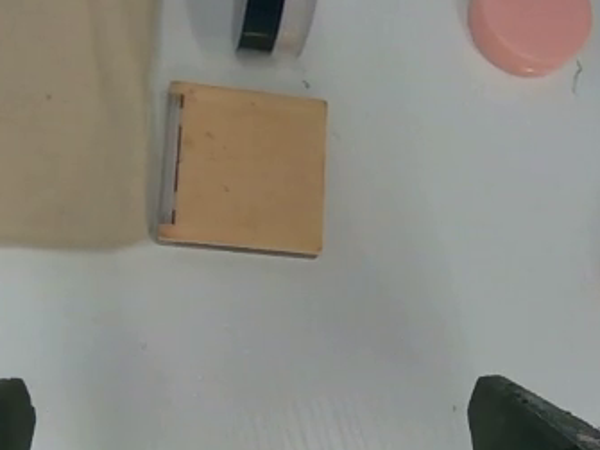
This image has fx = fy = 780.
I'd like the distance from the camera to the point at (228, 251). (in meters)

Estimated at 0.318 m.

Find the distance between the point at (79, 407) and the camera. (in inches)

11.3 in, roughly.

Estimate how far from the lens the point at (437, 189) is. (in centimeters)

It's roughly 34.9 cm from the lens.

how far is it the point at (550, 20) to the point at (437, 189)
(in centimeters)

Just about 9.5 cm.

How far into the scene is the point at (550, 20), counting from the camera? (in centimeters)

I'd say 36.8 cm.

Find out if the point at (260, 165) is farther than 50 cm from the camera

No.

